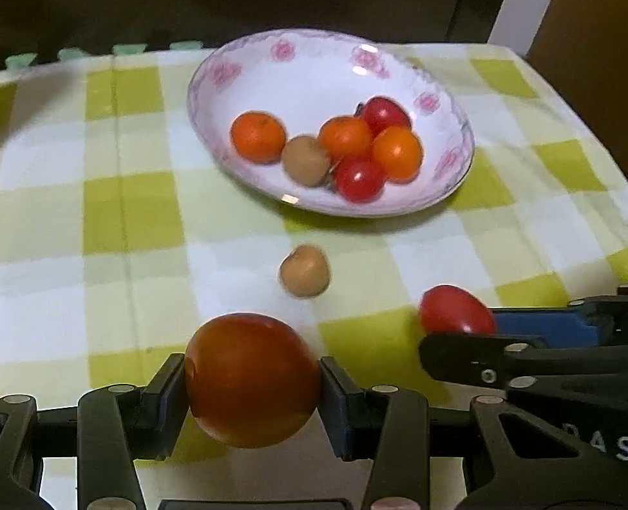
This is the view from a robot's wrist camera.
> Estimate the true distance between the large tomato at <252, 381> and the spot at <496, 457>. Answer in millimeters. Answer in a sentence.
The Euclidean distance from the large tomato at <252, 381> to the spot at <496, 457> measures 68 millimeters.
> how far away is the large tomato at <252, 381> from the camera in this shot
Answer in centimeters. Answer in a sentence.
In camera coordinates, the large tomato at <252, 381> has a depth of 12.2 centimeters.
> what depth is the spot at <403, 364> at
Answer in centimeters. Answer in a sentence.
Along the camera's viewing axis, the spot at <403, 364> is 23.4 centimeters out.
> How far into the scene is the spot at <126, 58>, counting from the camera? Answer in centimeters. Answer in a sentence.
In camera coordinates, the spot at <126, 58> has a depth of 32.9 centimeters.
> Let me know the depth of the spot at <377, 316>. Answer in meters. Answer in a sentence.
The spot at <377, 316> sits 0.247 meters from the camera.
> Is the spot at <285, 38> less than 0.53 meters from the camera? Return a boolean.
True
